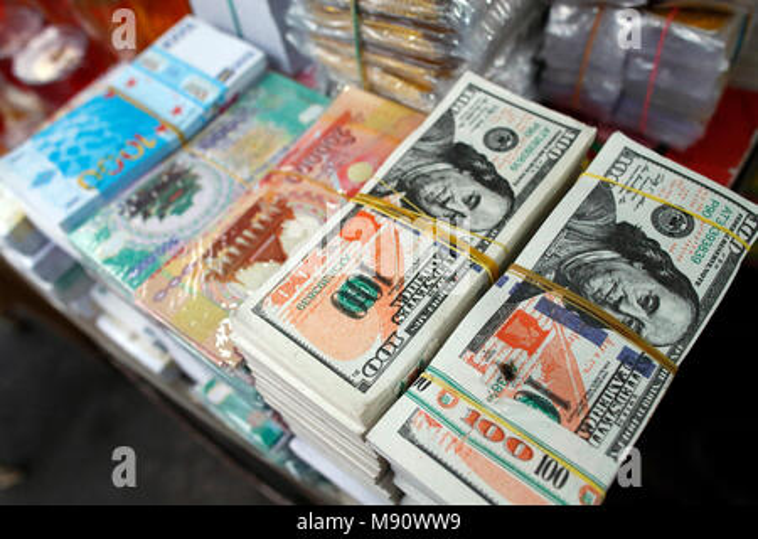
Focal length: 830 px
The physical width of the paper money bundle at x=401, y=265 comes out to 2.4 inches.
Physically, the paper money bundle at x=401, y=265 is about 6.0 inches in length.
